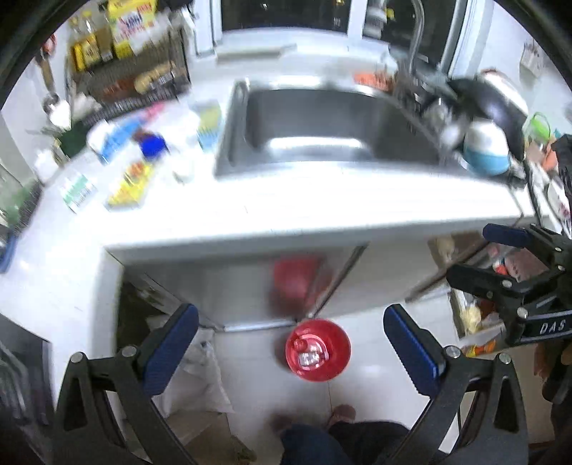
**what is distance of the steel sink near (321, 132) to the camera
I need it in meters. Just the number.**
0.594

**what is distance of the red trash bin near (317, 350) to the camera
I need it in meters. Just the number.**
0.760

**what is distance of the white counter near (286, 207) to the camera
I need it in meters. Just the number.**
0.235

